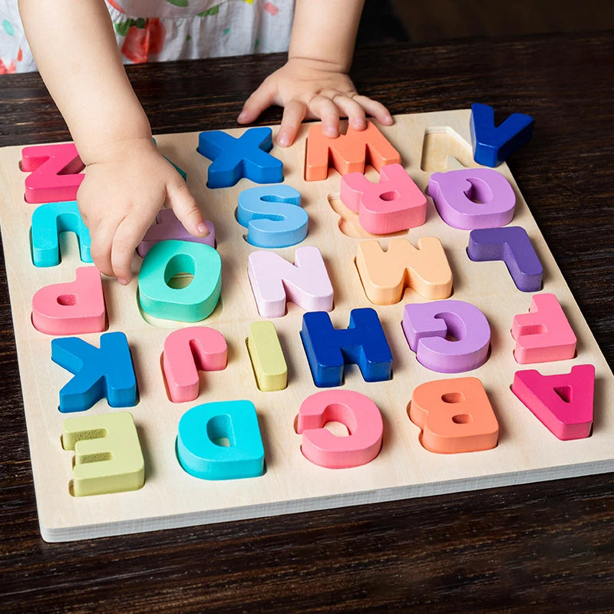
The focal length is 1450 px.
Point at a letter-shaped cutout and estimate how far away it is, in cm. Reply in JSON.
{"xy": [404, 269], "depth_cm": 72.6}
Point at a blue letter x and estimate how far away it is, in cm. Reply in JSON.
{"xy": [240, 157], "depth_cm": 78.7}
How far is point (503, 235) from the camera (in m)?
0.751
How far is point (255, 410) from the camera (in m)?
0.657
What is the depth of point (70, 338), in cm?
68.6
